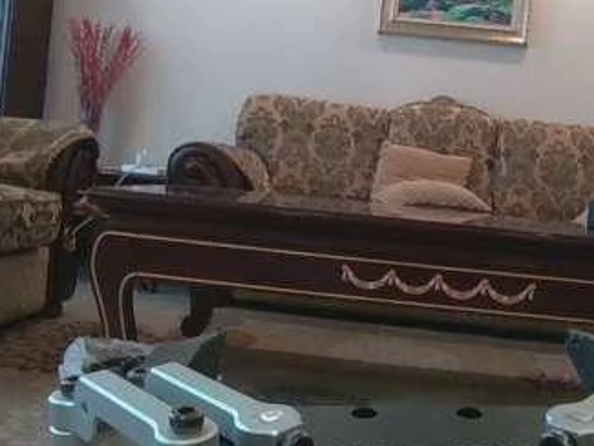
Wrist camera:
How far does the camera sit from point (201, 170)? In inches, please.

118.1

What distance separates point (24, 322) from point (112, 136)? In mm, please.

1664

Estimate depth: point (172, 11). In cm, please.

391.8

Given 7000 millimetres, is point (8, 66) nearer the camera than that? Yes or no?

Yes.

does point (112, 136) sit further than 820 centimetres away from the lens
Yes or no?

No.

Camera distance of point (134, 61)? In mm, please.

3963

